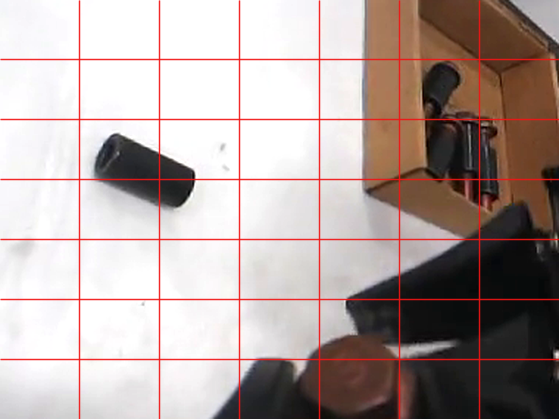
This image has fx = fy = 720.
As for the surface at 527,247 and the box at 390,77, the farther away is the box at 390,77.
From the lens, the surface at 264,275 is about 32.1 cm away.
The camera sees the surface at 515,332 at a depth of 18.9 cm.
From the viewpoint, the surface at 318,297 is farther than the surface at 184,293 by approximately 4.6 cm.
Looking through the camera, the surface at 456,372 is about 19.4 cm away.
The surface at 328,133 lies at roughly 38.2 cm from the camera.
